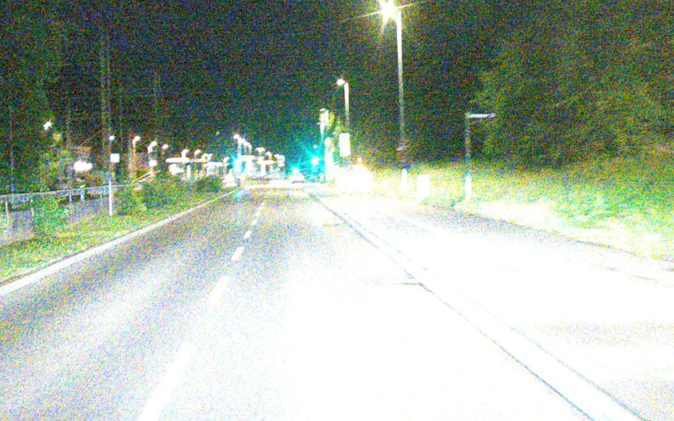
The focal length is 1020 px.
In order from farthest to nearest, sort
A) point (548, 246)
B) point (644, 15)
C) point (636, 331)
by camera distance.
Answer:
point (644, 15)
point (548, 246)
point (636, 331)

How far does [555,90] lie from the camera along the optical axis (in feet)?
133

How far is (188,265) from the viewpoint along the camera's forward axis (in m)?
18.3

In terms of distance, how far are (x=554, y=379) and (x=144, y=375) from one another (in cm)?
324

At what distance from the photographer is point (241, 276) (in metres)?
16.3

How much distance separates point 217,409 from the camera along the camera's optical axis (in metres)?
7.20

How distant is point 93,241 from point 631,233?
42.7 ft

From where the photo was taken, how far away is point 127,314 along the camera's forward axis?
1203 cm

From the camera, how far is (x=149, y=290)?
571 inches

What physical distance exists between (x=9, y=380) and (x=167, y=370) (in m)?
1.23

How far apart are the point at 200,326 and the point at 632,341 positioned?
456 centimetres

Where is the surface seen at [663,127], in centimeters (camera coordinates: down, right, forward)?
(-318, 1324, 4097)

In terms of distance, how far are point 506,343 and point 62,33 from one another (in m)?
17.7

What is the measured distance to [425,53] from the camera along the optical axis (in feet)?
235

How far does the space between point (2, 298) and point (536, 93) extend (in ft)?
99.6

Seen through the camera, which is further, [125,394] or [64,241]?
[64,241]

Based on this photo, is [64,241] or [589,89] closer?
[64,241]

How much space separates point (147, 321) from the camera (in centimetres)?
1157

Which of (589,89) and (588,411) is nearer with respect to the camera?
(588,411)

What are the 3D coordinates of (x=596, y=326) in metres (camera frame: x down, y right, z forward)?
(1.01, 2.38, 9.38)

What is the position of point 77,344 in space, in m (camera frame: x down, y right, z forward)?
(1.22, -2.49, 9.96)

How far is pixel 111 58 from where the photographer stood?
36.0 metres

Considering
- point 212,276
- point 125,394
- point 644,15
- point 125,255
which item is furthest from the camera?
point 644,15
